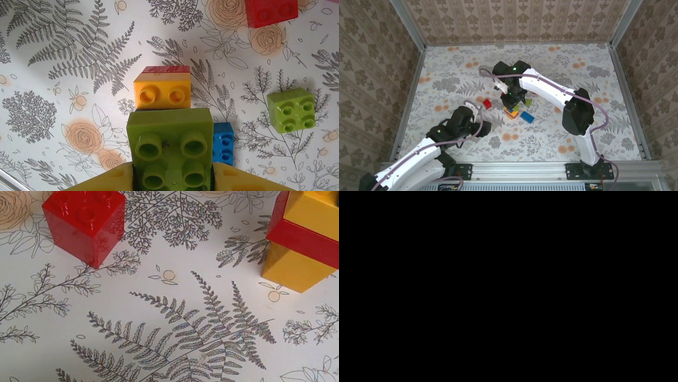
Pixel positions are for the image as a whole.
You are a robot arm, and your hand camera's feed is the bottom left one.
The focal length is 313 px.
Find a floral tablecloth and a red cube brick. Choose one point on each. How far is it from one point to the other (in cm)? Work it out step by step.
Floral tablecloth: pixel (154, 381), depth ≈ 18.5 cm
Red cube brick: pixel (85, 213), depth ≈ 16.2 cm
Offset across the image ≈ 9.7 cm
Depth offset = 18.5 - 16.2 = 2.3 cm
Total distance = √(offset across the image² + depth offset²) = √(9.7² + 2.3²) = 10.0 cm
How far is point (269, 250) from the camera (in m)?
0.210
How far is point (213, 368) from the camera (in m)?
0.193
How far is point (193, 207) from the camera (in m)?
0.220
